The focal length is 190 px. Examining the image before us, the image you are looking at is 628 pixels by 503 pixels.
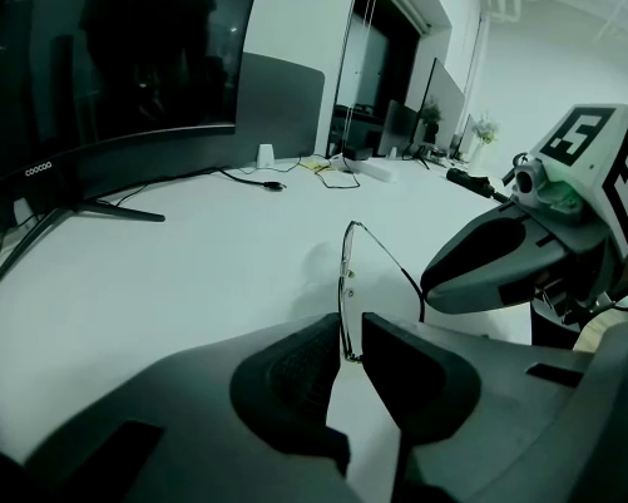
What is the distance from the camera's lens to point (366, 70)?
92.6 centimetres

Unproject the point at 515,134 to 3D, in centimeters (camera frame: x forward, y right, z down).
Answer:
(121.8, 242.1, -136.5)

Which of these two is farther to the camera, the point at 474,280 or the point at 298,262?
the point at 298,262

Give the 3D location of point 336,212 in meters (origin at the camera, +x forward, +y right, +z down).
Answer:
(0.318, 0.038, -0.067)

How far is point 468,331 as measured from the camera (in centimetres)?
15.6

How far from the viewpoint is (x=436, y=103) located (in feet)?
1.95

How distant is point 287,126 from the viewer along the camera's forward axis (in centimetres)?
42.6

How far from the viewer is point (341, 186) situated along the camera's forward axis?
41.8 cm

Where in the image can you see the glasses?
(350, 269)

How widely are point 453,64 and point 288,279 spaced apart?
6.782 ft

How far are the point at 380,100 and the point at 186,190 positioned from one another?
1546 mm

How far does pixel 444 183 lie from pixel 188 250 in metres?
0.79

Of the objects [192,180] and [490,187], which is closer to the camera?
[192,180]

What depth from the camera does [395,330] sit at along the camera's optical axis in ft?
0.28

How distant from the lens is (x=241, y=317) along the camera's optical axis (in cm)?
16.8

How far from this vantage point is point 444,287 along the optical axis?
11.9cm

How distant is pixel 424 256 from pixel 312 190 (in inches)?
9.99

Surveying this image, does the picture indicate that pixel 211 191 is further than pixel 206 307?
Yes
